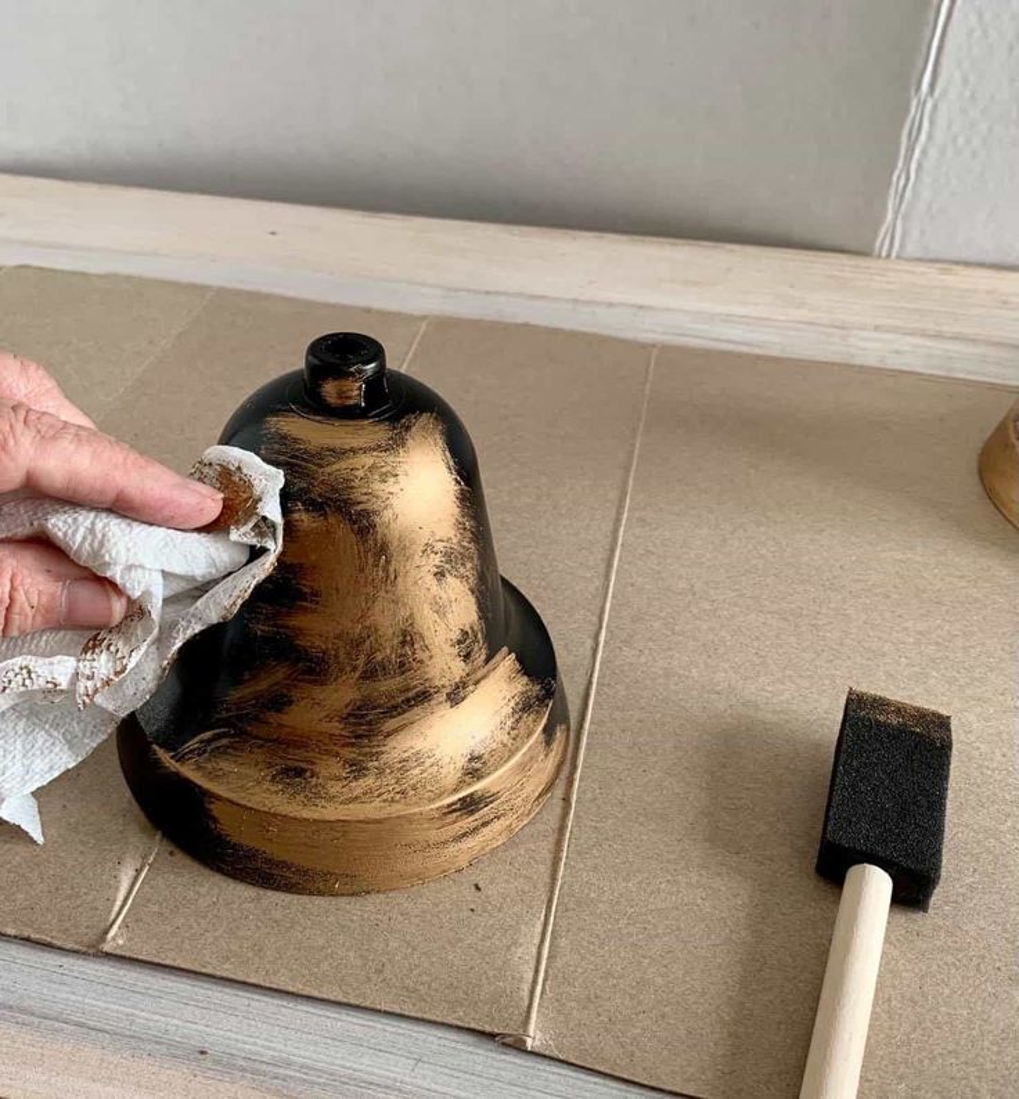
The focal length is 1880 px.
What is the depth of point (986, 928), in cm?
45.4
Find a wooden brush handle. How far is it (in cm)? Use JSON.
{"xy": [848, 987], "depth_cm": 42.7}
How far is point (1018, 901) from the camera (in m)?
0.460
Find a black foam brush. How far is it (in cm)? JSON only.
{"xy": [872, 865], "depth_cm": 45.0}
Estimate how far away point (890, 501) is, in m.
0.597
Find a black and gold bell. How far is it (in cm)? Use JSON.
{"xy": [356, 656], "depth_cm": 43.7}
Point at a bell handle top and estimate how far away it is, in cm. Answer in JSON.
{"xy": [346, 374], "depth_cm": 41.5}
